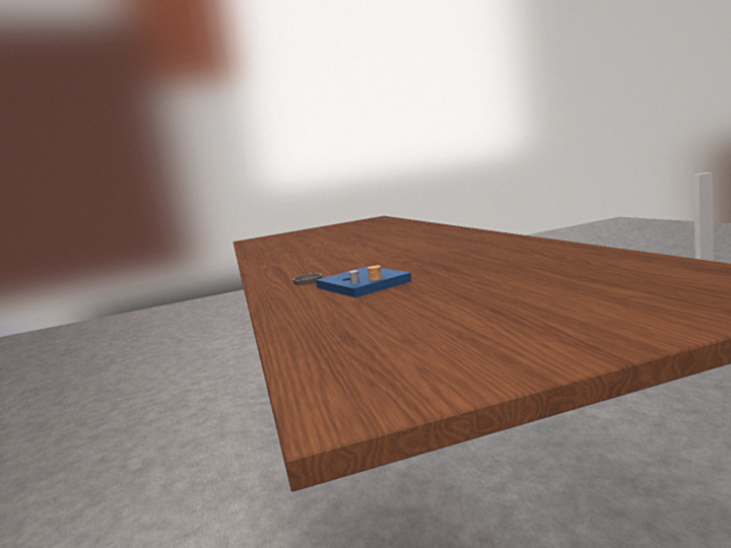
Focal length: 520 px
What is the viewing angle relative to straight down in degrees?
79
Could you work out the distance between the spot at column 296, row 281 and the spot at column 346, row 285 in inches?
8
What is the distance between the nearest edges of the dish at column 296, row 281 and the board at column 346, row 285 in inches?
2
